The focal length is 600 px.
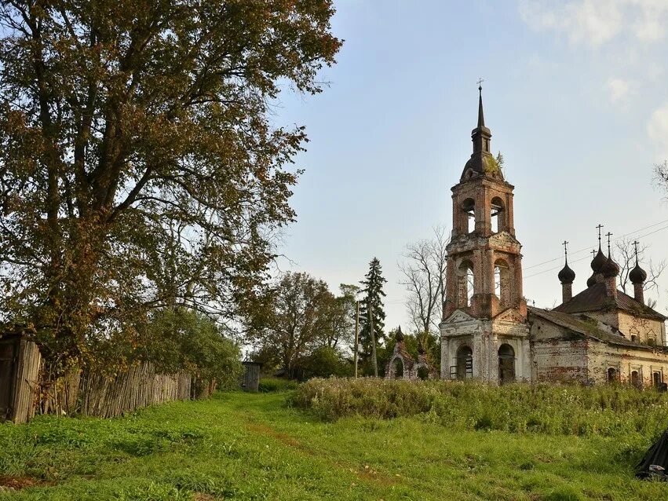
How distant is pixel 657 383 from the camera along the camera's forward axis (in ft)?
113

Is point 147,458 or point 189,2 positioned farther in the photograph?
point 189,2

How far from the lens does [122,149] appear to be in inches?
502

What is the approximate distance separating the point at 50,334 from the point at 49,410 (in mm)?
2113

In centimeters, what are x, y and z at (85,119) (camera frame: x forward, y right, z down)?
(1298, -532, -281)

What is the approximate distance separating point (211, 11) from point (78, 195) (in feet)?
16.6

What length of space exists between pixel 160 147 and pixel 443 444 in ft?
28.6

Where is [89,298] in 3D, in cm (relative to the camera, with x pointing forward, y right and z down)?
(1146, -464, 90)

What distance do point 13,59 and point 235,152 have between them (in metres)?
4.60

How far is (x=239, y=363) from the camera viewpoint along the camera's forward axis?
112 ft

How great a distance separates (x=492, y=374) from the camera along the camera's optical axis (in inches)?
1194

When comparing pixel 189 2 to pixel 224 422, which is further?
pixel 224 422

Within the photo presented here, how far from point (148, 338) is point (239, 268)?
3.23 metres

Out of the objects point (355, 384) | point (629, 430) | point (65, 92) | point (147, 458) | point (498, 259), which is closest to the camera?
point (147, 458)

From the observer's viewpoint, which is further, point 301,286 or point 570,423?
point 301,286

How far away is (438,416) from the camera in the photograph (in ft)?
57.9

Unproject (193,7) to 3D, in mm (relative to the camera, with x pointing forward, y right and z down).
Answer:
(13443, -3142, -5441)

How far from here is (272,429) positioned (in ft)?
53.4

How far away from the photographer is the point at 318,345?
5351 centimetres

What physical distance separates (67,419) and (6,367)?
1688mm

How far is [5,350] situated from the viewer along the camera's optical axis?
13.1 m

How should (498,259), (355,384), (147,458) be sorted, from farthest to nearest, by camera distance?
(498,259), (355,384), (147,458)

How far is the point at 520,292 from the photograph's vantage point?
33040mm
